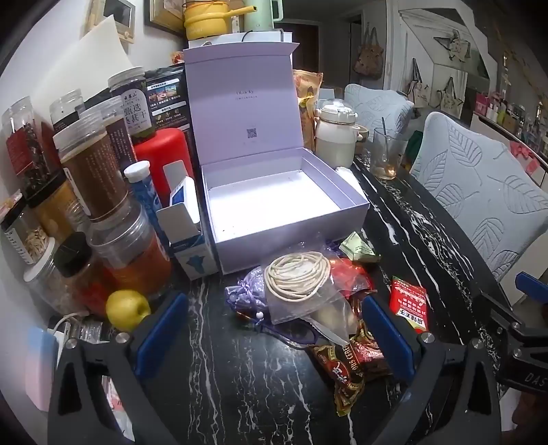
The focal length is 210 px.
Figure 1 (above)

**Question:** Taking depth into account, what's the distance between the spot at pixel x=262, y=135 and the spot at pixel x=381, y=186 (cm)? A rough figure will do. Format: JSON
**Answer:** {"answer_cm": 28}

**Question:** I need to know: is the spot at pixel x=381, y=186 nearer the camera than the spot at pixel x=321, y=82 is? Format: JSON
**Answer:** {"answer": false}

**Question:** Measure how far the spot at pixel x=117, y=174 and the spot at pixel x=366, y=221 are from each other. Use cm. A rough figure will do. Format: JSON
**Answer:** {"answer_cm": 37}

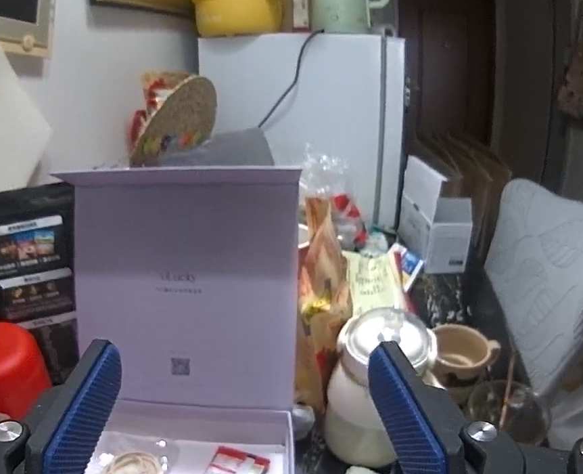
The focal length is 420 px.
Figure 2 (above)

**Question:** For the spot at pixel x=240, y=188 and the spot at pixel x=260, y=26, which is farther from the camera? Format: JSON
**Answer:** {"answer": "spot at pixel x=260, y=26"}

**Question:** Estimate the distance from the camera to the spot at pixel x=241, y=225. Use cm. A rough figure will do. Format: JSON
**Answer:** {"answer_cm": 38}

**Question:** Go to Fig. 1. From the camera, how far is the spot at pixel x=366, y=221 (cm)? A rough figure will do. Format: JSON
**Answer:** {"answer_cm": 34}

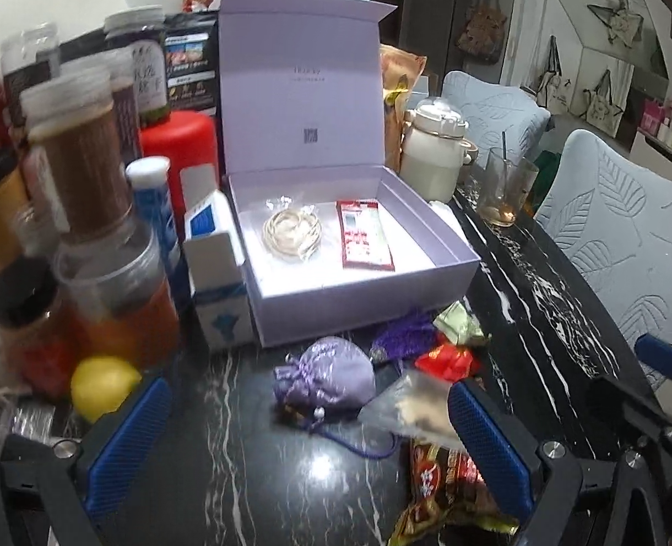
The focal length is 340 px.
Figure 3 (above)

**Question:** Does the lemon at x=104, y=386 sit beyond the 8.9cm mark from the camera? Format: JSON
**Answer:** {"answer": true}

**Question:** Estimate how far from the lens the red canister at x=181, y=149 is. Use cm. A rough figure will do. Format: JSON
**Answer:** {"answer_cm": 26}

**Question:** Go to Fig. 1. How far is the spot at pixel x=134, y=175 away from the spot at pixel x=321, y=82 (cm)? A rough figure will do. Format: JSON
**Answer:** {"answer_cm": 38}

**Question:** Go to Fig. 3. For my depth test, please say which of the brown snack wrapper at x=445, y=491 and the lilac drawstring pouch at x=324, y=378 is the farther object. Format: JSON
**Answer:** {"answer": "lilac drawstring pouch"}

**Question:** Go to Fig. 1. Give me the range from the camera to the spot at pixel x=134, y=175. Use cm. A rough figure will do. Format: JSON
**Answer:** {"answer_cm": 19}

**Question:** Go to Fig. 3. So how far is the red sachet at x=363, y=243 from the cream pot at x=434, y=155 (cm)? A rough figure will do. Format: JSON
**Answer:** {"answer_cm": 18}

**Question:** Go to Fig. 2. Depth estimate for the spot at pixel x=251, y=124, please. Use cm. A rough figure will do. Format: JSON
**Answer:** {"answer_cm": 100}

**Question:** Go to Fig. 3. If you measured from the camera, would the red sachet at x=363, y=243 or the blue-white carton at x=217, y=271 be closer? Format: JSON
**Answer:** {"answer": "blue-white carton"}

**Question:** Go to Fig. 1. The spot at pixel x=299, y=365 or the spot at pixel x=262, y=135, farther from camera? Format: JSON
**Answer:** {"answer": "spot at pixel x=262, y=135"}

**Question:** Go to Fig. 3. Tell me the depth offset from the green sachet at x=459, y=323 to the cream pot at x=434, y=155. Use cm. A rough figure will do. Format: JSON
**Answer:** {"answer_cm": 17}

